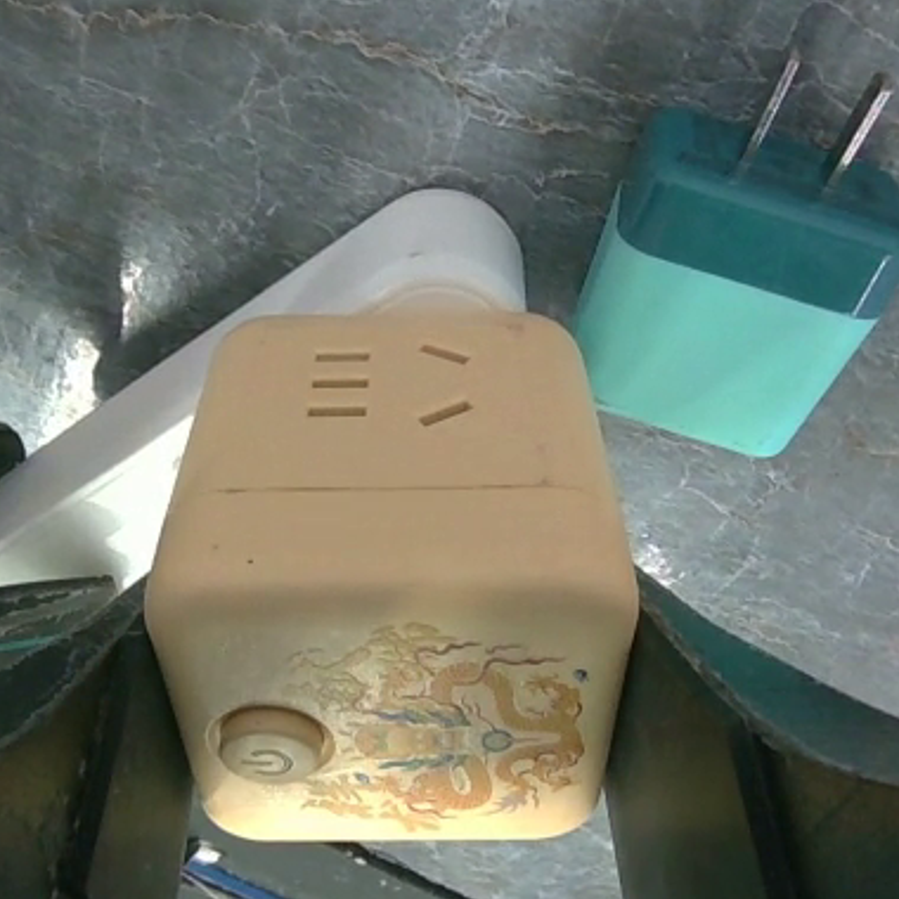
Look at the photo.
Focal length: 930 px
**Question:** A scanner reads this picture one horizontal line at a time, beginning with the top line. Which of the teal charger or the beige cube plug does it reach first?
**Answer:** the teal charger

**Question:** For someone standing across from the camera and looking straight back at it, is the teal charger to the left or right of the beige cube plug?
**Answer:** left

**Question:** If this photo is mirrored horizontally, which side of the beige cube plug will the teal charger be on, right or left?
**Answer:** left

